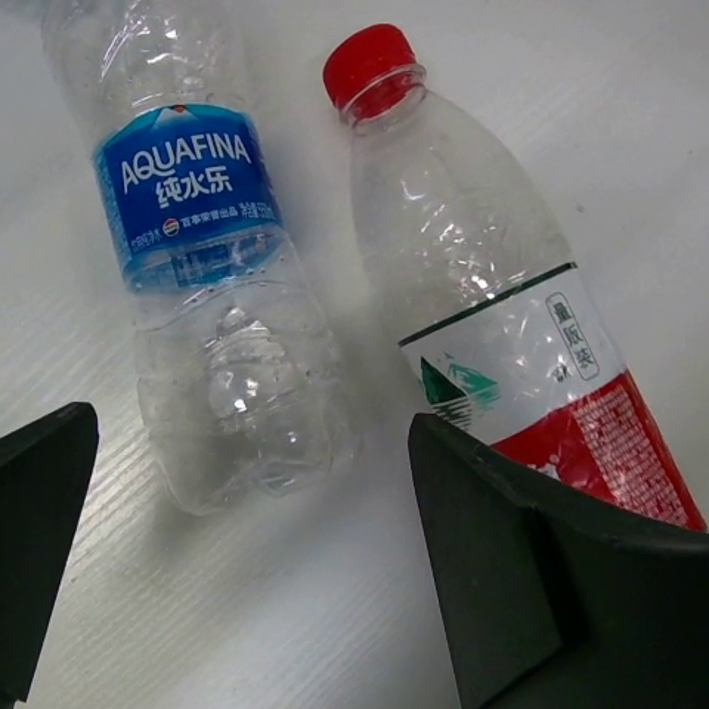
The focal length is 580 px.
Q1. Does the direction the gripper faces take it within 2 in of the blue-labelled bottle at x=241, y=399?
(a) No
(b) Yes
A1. (b) Yes

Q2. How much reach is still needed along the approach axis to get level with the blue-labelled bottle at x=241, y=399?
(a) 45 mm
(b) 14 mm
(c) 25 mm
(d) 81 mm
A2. (c) 25 mm

